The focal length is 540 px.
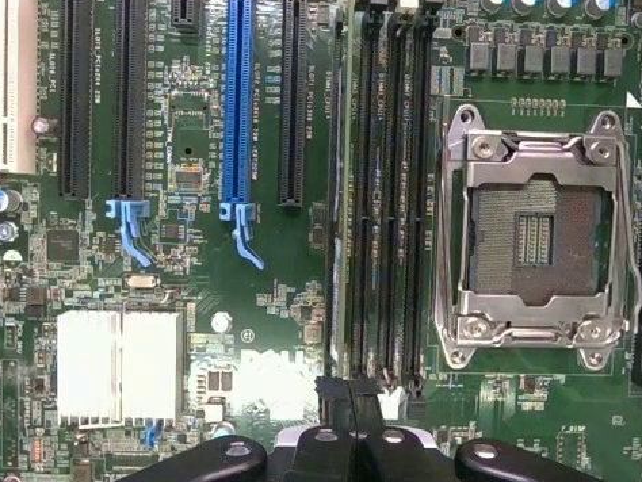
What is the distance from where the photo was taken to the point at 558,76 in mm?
203

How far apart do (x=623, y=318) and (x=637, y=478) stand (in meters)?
0.07

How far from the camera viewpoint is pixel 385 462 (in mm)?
98

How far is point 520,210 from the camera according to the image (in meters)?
0.20

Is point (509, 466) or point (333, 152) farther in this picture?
point (333, 152)

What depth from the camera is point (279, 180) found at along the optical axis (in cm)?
20.3

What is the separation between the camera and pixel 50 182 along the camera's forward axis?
204 millimetres

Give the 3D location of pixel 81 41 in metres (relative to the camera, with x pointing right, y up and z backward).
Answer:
(-0.090, 0.075, -0.198)

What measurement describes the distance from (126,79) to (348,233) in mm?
101

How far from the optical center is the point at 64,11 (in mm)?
192

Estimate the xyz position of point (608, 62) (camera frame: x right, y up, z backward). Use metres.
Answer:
(0.110, 0.068, -0.200)

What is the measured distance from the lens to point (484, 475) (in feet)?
0.31

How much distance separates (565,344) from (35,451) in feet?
0.69

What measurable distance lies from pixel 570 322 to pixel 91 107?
0.664 feet

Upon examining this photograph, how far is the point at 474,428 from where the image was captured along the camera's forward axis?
21.4cm

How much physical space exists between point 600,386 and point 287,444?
0.16 meters

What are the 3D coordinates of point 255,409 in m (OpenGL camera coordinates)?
(-0.026, -0.066, -0.211)

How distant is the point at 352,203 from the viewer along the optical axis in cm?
20.5

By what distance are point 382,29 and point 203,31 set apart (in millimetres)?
68

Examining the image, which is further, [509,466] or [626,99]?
[626,99]

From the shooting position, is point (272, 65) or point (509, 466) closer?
point (509, 466)
